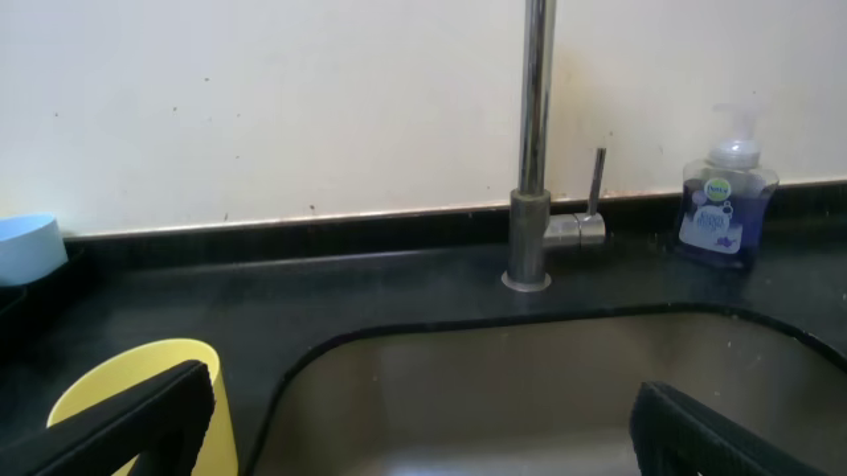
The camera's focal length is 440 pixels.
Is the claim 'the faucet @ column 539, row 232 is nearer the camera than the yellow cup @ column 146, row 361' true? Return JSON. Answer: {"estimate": "no"}
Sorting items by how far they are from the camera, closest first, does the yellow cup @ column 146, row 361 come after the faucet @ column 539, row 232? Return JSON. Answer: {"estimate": "no"}
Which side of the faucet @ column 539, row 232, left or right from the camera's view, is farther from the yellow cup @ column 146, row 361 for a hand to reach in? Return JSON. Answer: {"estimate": "right"}
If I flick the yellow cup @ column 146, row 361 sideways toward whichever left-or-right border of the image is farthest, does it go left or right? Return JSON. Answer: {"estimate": "right"}
